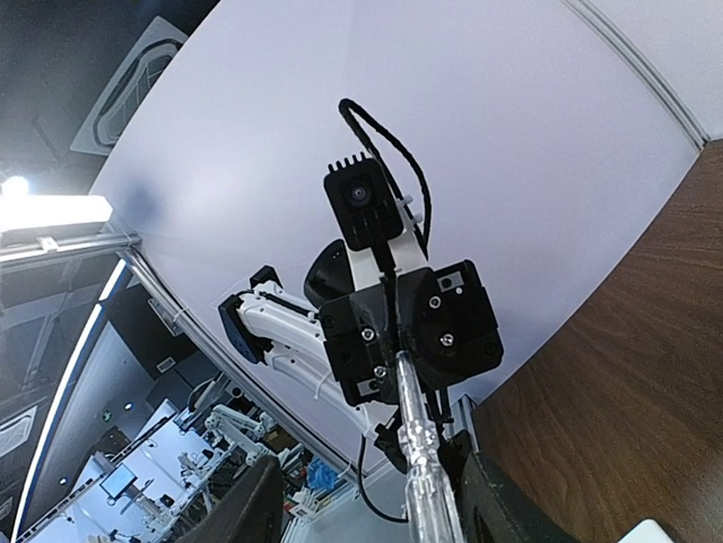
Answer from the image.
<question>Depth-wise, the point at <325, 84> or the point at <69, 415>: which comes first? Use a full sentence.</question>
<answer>The nearer to the camera, of the point at <325, 84> and the point at <69, 415>, is the point at <325, 84>.</answer>
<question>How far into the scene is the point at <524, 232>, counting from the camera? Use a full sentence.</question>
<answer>In this image, the depth of the point at <524, 232> is roughly 63.9 centimeters.</answer>
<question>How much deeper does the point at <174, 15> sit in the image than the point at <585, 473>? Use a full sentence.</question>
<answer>Subtracting the depth of the point at <585, 473> from that of the point at <174, 15> gives 150.2 centimeters.</answer>
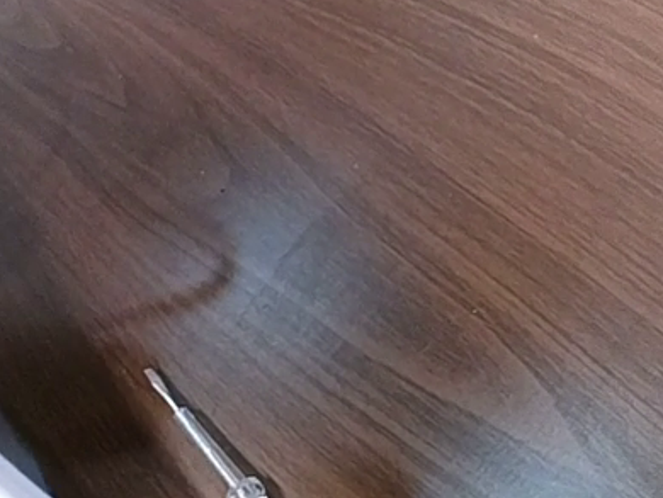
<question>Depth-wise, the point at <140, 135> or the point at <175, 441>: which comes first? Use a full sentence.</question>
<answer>The nearer to the camera, of the point at <140, 135> and the point at <175, 441>, is the point at <175, 441>.</answer>
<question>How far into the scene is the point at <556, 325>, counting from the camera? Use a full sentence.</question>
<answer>In this image, the depth of the point at <556, 325> is roughly 18.6 centimeters.</answer>
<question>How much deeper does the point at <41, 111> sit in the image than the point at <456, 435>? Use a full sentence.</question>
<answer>Subtracting the depth of the point at <456, 435> from that of the point at <41, 111> gives 12.1 centimeters.</answer>
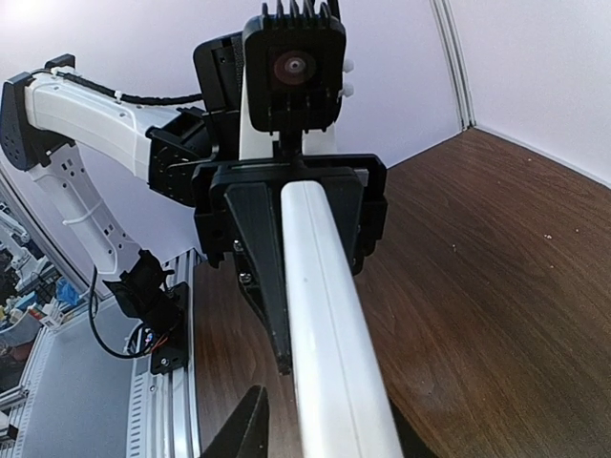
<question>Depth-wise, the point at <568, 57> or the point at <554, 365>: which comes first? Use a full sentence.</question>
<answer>The nearer to the camera, of the point at <568, 57> and the point at <554, 365>, is the point at <554, 365>.</answer>
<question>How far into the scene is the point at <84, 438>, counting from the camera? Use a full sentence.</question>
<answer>In this image, the depth of the point at <84, 438> is roughly 35.5 centimeters.</answer>
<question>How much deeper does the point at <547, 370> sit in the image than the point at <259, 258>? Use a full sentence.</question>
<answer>Subtracting the depth of the point at <259, 258> from that of the point at <547, 370> gives 12.1 centimeters.</answer>
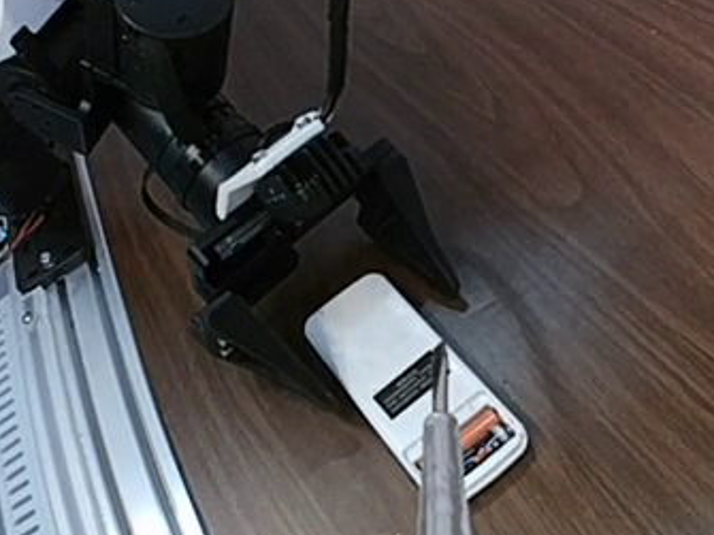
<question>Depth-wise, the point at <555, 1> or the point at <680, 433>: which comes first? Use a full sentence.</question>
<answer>The nearer to the camera, of the point at <555, 1> and the point at <680, 433>, is the point at <680, 433>.</answer>
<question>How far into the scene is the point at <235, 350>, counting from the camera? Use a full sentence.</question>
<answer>In this image, the depth of the point at <235, 350> is roughly 36.6 centimeters.</answer>
